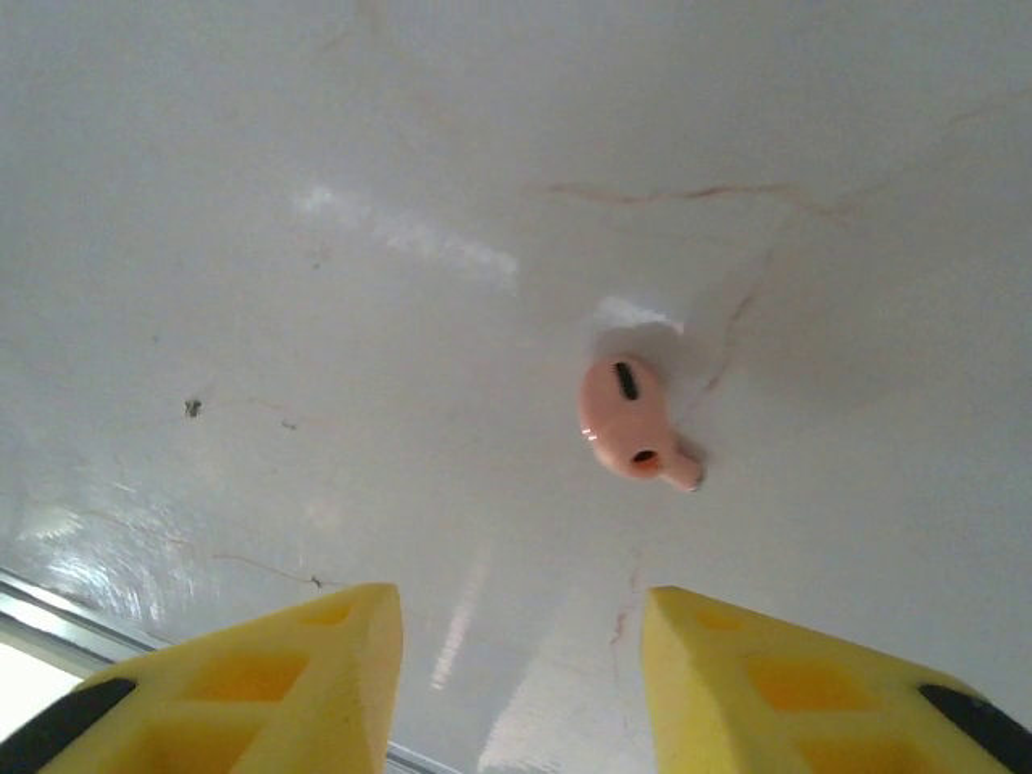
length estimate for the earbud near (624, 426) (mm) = 22
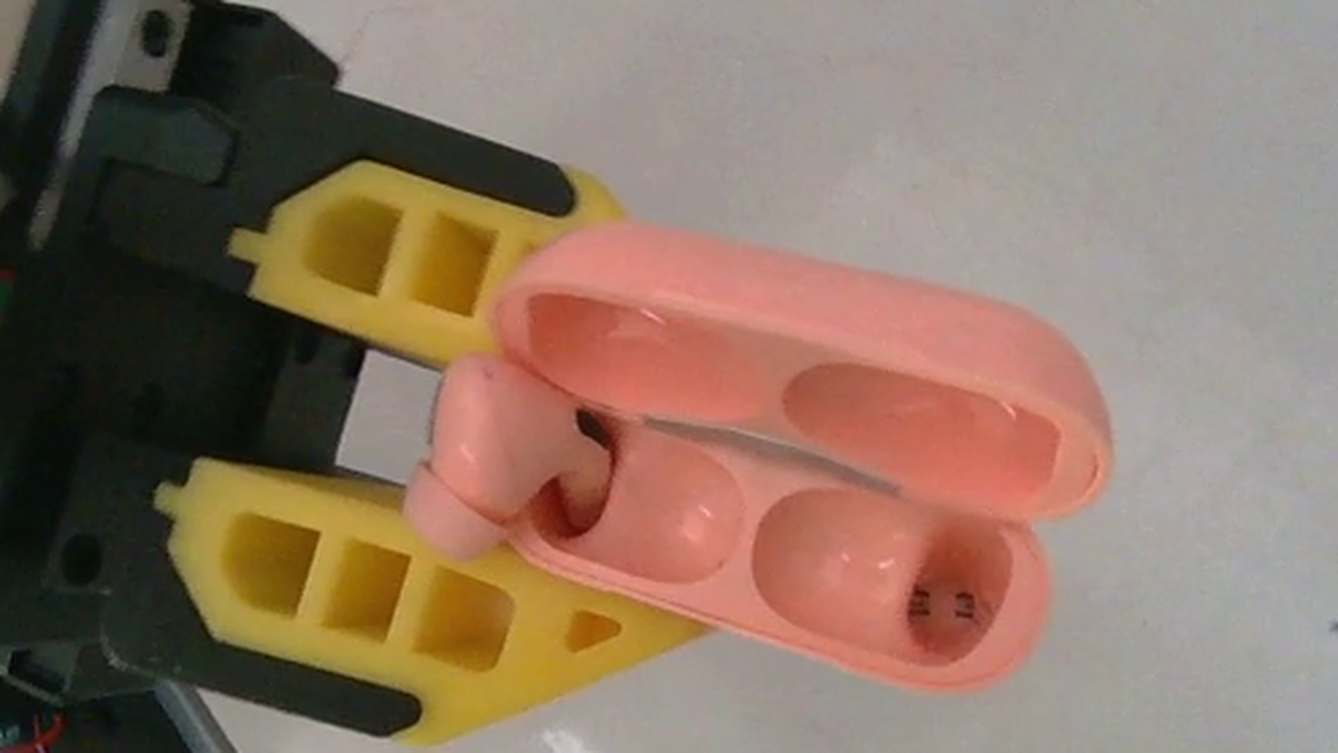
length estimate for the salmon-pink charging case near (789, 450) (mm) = 58
